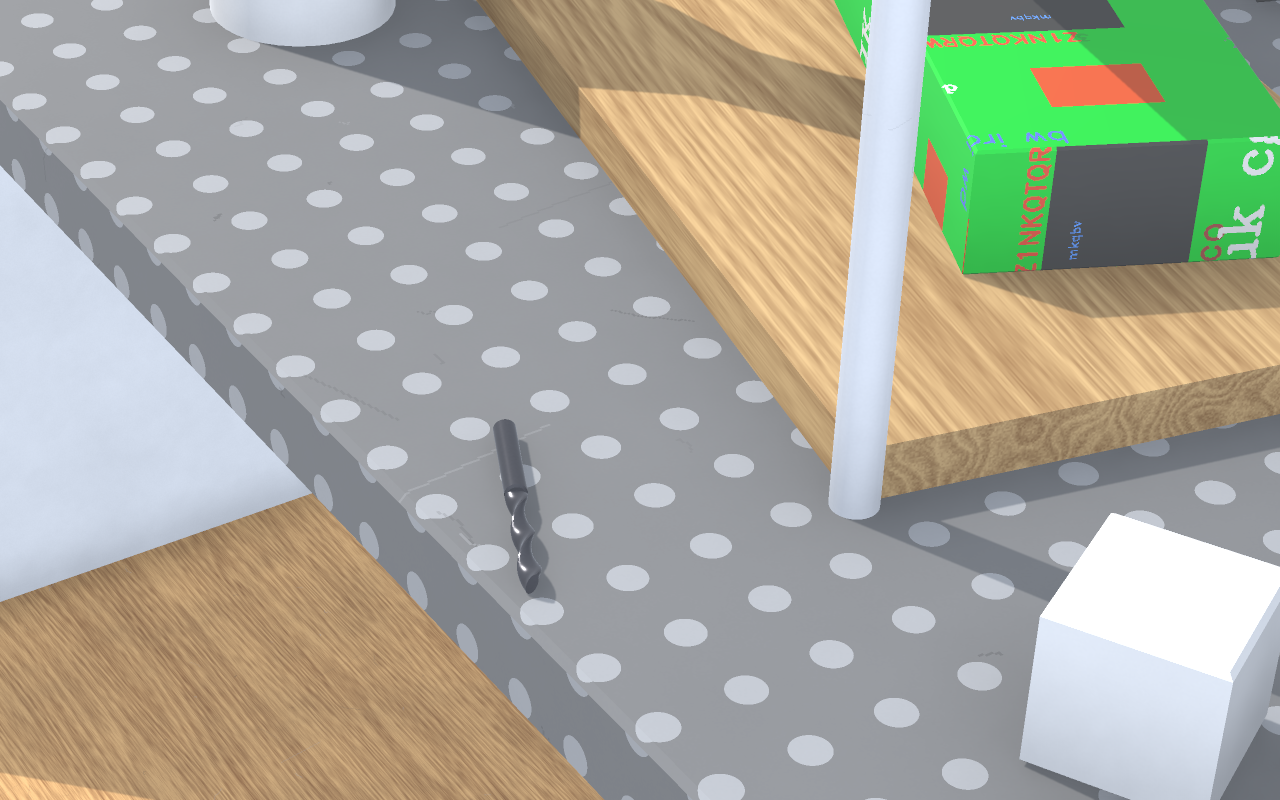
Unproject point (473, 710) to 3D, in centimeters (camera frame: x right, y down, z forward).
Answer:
(-9.8, 18.4, 167.3)

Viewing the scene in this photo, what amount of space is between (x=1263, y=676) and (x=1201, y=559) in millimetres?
29

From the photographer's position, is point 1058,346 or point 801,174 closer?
point 1058,346

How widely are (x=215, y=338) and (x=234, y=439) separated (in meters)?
1.02

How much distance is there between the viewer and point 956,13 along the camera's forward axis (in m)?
0.81

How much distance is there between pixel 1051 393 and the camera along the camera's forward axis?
2.354 feet

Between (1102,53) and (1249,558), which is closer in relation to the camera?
(1249,558)

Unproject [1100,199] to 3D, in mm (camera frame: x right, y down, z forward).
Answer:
(123, -54, 756)

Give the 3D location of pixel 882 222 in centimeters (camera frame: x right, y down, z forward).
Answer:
(5.6, -4.1, 65.0)

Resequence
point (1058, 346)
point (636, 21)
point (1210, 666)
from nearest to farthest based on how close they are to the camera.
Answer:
point (1210, 666)
point (1058, 346)
point (636, 21)

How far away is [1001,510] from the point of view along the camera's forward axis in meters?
0.70

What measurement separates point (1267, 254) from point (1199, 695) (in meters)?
0.22

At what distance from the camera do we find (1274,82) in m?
0.90

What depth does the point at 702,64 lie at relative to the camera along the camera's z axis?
860mm

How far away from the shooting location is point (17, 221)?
5.294ft

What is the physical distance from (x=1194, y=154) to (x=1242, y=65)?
0.161 feet

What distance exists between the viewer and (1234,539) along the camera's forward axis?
2.284 ft

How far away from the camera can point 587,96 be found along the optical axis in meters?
0.84

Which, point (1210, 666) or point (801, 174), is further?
point (801, 174)

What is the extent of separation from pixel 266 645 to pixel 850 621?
109.2 cm

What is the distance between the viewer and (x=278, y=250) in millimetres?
793

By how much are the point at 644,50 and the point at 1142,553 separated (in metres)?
0.30

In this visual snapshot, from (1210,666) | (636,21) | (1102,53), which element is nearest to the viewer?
(1210,666)
